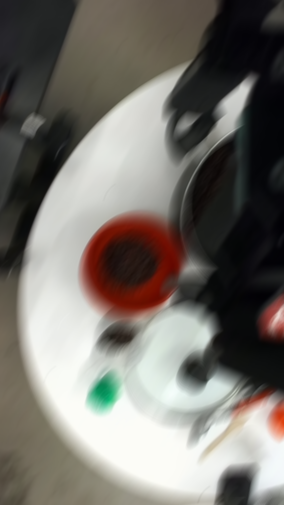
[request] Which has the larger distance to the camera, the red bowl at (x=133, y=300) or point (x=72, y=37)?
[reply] point (x=72, y=37)
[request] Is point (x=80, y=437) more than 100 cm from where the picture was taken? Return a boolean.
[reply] False
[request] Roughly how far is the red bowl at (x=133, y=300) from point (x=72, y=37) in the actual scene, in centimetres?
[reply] 113.0
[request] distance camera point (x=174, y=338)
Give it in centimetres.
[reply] 55.7
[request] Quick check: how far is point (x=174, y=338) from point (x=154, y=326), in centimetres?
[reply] 4.8
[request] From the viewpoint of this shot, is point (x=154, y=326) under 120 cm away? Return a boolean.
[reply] True
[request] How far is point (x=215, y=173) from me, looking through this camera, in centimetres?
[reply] 49.9
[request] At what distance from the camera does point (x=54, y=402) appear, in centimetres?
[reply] 53.8
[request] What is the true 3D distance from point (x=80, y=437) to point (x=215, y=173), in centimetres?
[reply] 55.5
